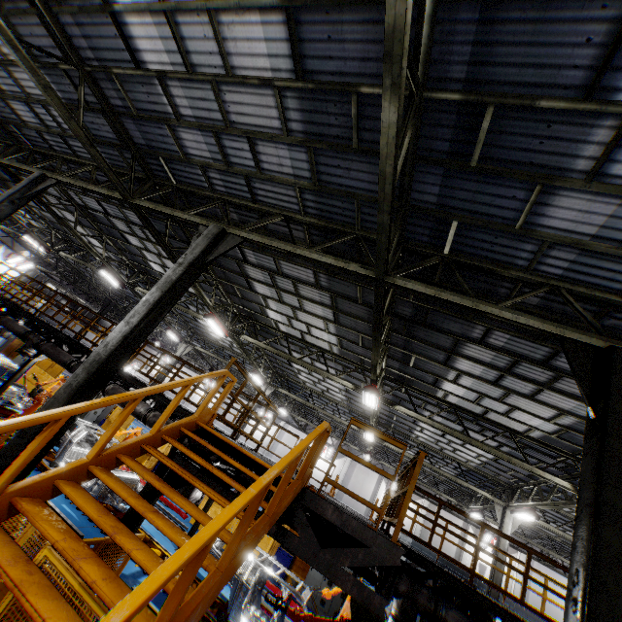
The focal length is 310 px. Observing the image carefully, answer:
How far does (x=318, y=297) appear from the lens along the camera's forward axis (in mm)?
10422

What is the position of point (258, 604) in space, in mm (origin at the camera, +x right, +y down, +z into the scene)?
(-1619, 8958, 9508)

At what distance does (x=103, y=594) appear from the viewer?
2588mm

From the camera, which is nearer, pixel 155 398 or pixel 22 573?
pixel 22 573

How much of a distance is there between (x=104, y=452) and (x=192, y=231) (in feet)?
28.2

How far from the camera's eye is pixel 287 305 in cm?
1198

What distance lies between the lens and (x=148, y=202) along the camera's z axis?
28.4 feet

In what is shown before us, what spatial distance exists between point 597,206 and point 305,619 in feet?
29.9

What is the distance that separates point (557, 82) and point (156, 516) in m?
6.69

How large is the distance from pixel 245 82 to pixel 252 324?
39.2ft

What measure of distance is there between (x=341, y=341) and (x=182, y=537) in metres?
9.49

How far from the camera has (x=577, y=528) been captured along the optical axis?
3.80 meters

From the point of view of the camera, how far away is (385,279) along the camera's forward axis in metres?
6.09

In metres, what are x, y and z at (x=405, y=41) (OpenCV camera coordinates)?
(0.95, -2.69, 3.10)

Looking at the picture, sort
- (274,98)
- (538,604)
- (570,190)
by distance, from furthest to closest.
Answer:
(538,604) > (274,98) > (570,190)

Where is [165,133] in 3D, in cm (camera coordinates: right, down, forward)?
(-353, -431, 756)

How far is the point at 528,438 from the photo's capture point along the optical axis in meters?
10.9

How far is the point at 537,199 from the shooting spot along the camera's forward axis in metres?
4.65

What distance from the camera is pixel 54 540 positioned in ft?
9.37

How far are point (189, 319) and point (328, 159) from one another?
1895 cm

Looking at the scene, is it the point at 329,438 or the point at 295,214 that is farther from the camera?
the point at 329,438

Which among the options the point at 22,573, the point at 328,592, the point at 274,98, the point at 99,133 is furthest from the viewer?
the point at 328,592
